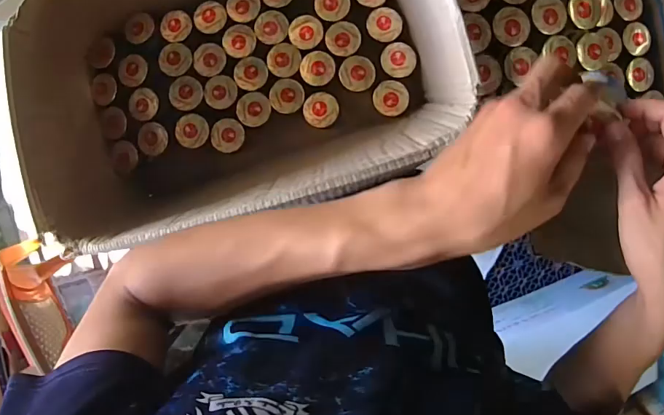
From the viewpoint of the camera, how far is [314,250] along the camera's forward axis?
0.265 m

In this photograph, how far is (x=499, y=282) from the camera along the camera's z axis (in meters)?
1.471

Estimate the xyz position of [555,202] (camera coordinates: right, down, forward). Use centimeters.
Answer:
(13.3, 0.0, 24.6)

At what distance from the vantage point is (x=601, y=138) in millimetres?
259

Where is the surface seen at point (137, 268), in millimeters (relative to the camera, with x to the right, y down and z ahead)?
(-137, 46, 296)

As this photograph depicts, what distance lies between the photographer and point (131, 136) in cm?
59.3

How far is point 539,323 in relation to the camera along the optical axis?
122.2cm

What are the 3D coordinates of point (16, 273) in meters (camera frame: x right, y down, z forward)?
(-1.019, 0.254, 1.189)

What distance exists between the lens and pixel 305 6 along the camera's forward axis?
570mm

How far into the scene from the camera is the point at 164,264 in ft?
0.945

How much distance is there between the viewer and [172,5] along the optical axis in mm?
555

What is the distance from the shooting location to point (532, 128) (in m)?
0.220
